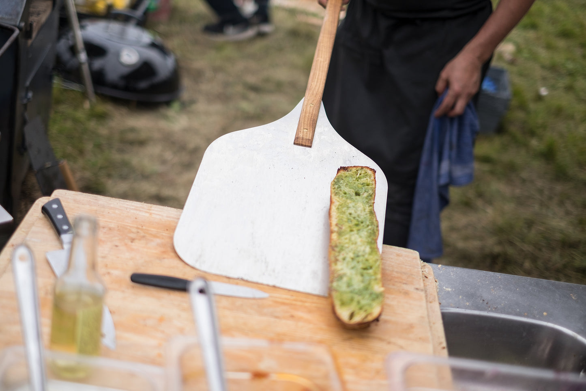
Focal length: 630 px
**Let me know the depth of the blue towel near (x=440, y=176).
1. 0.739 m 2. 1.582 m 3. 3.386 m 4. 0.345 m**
2.

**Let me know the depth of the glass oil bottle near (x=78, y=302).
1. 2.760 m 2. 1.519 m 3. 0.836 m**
3.

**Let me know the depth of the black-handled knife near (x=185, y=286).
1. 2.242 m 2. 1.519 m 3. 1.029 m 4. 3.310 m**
3.

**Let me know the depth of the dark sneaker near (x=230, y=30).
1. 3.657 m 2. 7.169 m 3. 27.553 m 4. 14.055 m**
1.

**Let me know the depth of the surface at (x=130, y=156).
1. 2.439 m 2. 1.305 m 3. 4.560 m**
1.

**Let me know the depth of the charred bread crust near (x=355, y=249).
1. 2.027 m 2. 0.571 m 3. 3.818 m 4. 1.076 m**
4.

